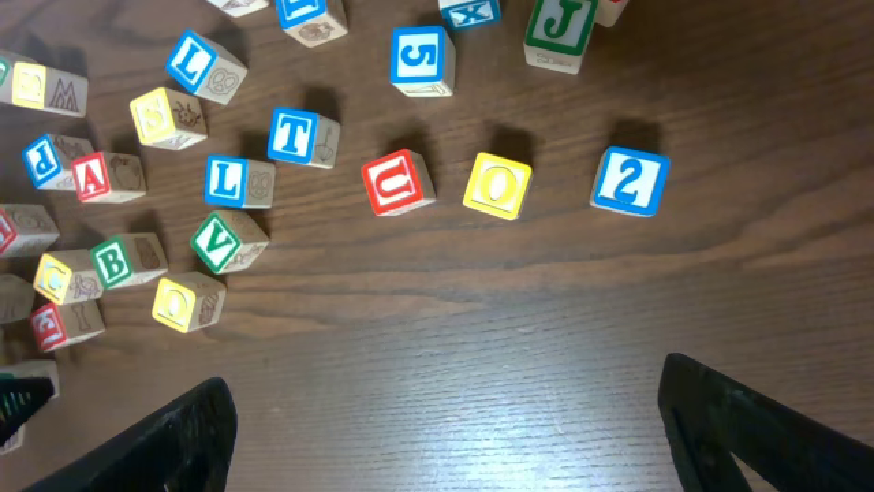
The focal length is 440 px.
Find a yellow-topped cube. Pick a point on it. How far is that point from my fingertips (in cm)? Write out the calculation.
Where the fingertips would meet: pixel (431, 406), depth ≈ 9.5 cm
Yellow-topped cube: pixel (165, 110), depth ≈ 28.3 cm
Ahead = object depth − fingertip depth = 28.3 − 9.5 = 18.8 cm
Right of the fingertips ≈ -17.1 cm
Down from the fingertips ≈ -12.1 cm
Straight-line distance = √(ahead² + right² + down²) = √(18.8² + (-17.1)² + (-12.1)²) = 28.1 cm
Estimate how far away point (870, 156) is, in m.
0.217
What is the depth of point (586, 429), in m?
0.259
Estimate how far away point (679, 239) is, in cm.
24.1
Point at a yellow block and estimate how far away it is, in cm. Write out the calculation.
Location: (499, 182)
Edges: (489, 214), (506, 159)
Size in pixels = √((506 − 489)² + (214 − 159)²) = 58 px
Actual size ≈ 3.0 cm
Depth = focal length × actual size / size in pixels = 440 × 3.0 / 58 = 22.8 cm
